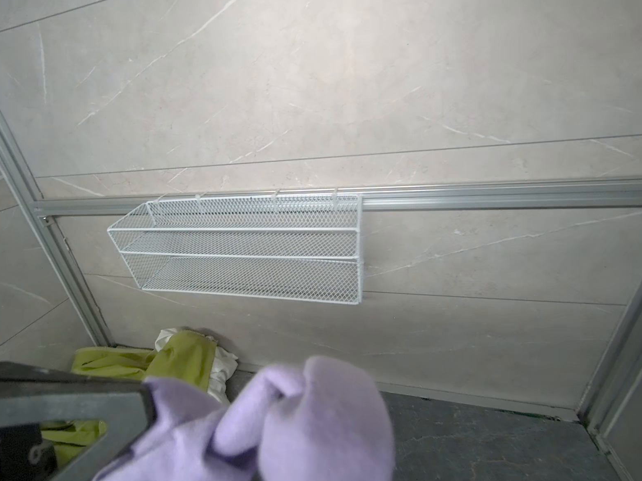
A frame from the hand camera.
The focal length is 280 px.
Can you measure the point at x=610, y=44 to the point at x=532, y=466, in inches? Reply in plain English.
The point at x=610, y=44 and the point at x=532, y=466 are 23.3 in apart.

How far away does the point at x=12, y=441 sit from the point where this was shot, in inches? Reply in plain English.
From where the picture was taken, the point at x=12, y=441 is about 4.2 in away.

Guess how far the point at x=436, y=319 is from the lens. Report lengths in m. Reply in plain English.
The z-distance from the camera to the point at x=436, y=319 is 0.561 m.

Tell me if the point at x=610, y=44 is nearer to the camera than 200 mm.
no

